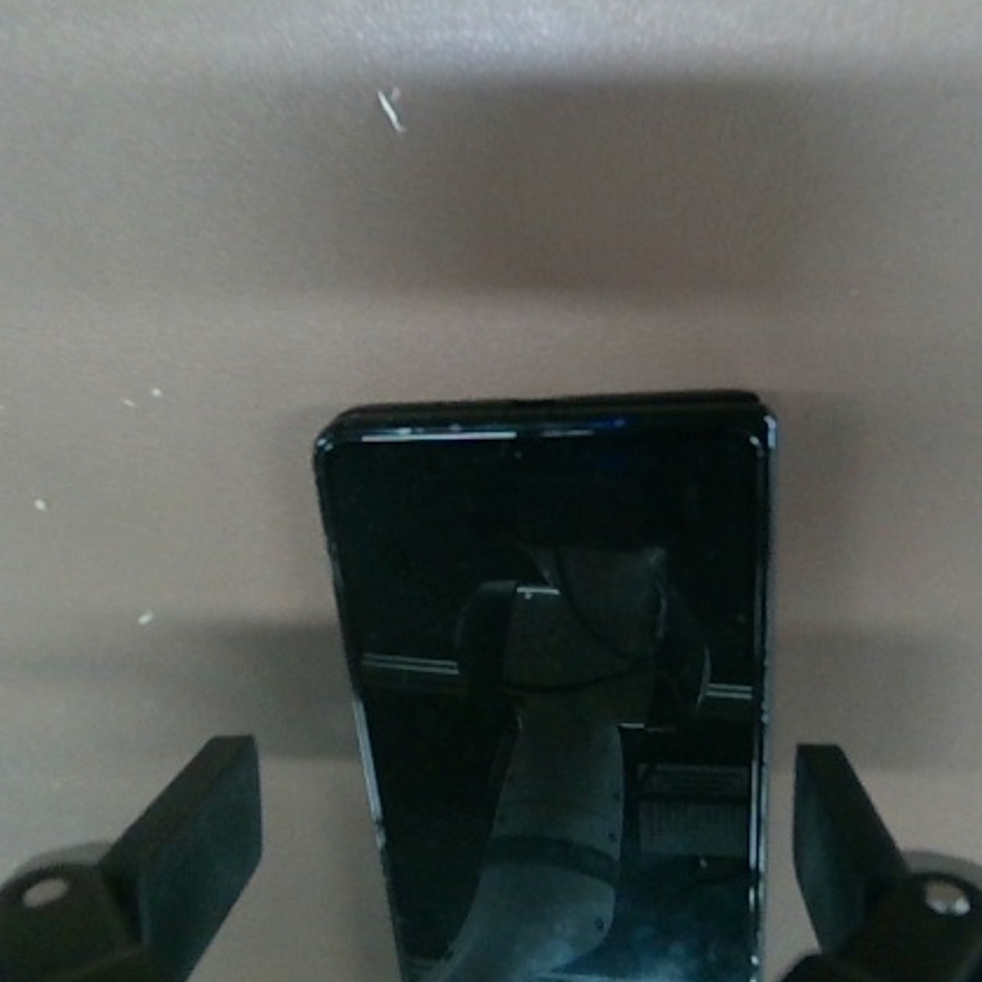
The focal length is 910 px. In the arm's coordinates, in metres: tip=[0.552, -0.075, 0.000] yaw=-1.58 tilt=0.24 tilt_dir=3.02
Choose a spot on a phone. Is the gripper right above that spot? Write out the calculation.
Phone: pixel (553, 677)
Where the gripper would land: (535, 764)
Gap right in the picture ≈ 0.004 m
Gap up in the picture ≈ 0.023 m
Picture right, in the arm's axes = (cos(yaw), sin(yaw)) = (cos(-1.58), sin(-1.58)) = (-0.009, -1.000)
Picture up, in the arm's axes = (-sin(yaw), cos(yaw)) = (1.000, -0.009)
Move = gap right · picture right + gap up · picture up = 0.004 · (-0.009, -1.000) + 0.023 · (1.000, -0.009) = (0.023, -0.004) m
New position = tip + move = (0.552, -0.075) + (0.023, -0.004) = (0.575, -0.079) m
Length of the move = √(0.023² + (-0.004)²) = 0.023 m
Lined up (within 0.02 m)? 0.023 ≥ 0.02, so no
